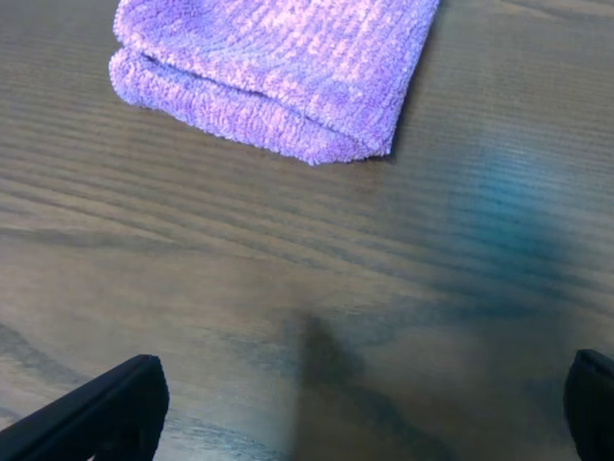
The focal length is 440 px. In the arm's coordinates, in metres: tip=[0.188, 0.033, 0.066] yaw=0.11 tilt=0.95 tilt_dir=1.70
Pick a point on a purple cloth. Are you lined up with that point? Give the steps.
Purple cloth: at (271, 57)
Going straight down, the gripper lands at: (360, 408)
Gap right in the picture ≈ -0.044 m
Gap up in the picture ≈ 0.156 m
Picture right, in the arm's axes = (cos(yaw), sin(yaw)) = (cos(0.11), sin(0.11)) = (0.994, 0.110)
Picture up, in the arm's axes = (-sin(yaw), cos(yaw)) = (-0.110, 0.994)
Move = gap right × picture right + gap up × picture up = -0.044 × (0.994, 0.110) + 0.156 × (-0.110, 0.994) = (-0.061, 0.150) m
New position = tip + move = (0.188, 0.033) + (-0.061, 0.150) = (0.127, 0.183) m
Length of the move = √((-0.061)² + 0.150²) = 0.162 m
Lined up (within 0.02 m)? 0.162 ≥ 0.02, so no
